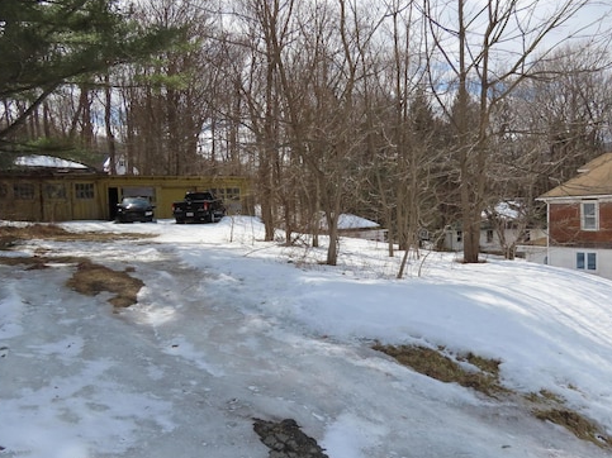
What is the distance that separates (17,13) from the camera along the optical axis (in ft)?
29.1

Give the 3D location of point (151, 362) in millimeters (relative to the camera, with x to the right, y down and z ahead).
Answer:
(-1432, 1248, 4970)

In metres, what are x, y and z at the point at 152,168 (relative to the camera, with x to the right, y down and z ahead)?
(-10.88, -4.28, 38.53)

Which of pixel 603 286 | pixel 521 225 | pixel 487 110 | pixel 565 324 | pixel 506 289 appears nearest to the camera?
pixel 565 324

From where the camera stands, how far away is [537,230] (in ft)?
97.7

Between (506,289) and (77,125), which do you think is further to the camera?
(77,125)

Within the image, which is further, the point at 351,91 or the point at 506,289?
the point at 351,91

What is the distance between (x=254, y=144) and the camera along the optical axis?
29.9 ft

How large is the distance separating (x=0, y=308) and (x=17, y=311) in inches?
10.3

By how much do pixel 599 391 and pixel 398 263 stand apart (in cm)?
606

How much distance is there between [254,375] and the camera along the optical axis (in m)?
4.82

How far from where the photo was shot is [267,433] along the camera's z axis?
3.80 metres

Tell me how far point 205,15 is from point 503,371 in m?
12.2

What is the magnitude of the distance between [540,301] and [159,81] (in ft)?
31.2

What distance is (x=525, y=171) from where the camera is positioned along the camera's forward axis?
12536 millimetres

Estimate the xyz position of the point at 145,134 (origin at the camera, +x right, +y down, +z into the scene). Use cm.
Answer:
(-1100, -648, 3723)

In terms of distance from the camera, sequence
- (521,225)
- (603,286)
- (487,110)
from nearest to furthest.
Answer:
1. (603,286)
2. (487,110)
3. (521,225)

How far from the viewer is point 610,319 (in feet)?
24.7

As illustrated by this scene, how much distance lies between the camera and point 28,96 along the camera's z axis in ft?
41.9

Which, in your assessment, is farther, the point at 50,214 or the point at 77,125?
the point at 77,125

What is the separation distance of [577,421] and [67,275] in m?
7.51

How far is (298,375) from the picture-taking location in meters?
4.88

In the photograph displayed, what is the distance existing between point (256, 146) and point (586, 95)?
3154 cm
